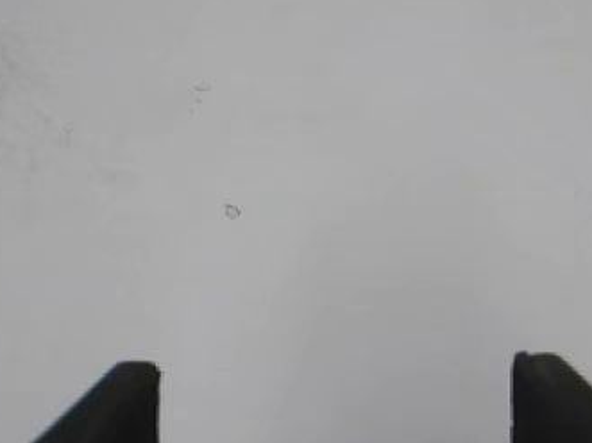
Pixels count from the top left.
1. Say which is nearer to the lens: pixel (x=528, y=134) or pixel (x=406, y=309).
Pixel (x=406, y=309).
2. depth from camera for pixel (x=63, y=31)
Approximately 48.1cm.
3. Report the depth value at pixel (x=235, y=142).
It's 43.8cm away.
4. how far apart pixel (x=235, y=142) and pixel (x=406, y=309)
Approximately 12.4cm.
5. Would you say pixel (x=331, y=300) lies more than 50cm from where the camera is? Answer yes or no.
no
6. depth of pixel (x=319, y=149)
43.7cm from the camera.
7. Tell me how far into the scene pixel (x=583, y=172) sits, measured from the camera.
Somewhere near 43.4cm.
